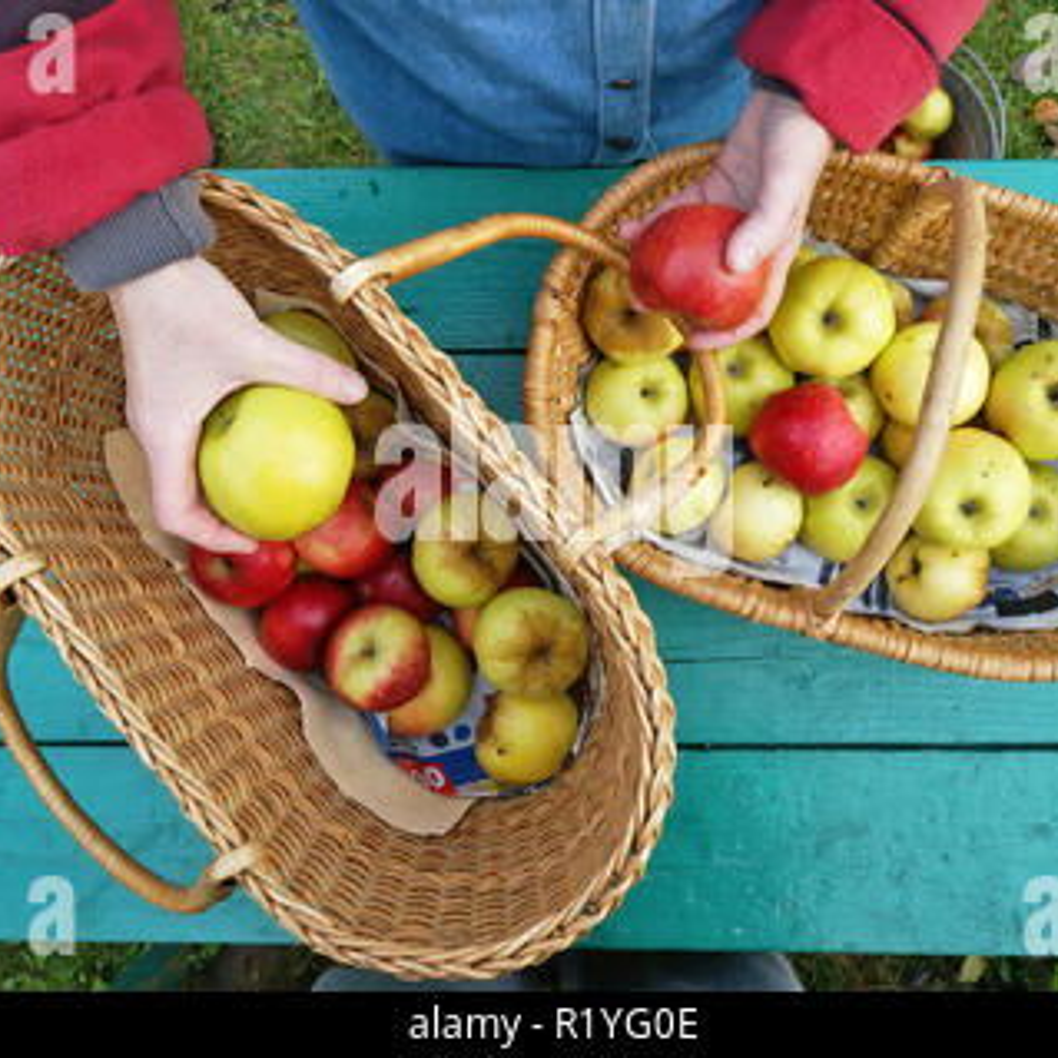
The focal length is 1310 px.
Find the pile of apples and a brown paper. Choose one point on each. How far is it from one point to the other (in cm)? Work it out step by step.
Pile of apples: pixel (854, 429), depth ~ 74.5 cm
Brown paper: pixel (313, 701), depth ~ 76.8 cm
Offset across the image ~ 34.9 cm
Depth offset = 76.8 - 74.5 = 2.3 cm
Straight-line distance = sqrt(offset across the image**2 + depth offset**2) = sqrt(34.9**2 + 2.3**2) = 35.0 cm
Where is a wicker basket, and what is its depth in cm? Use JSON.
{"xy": [227, 708], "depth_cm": 72.1}
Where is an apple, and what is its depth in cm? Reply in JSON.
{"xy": [273, 462], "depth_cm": 64.8}
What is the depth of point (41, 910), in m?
0.82
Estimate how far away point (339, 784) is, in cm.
75.0
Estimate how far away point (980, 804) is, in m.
0.80
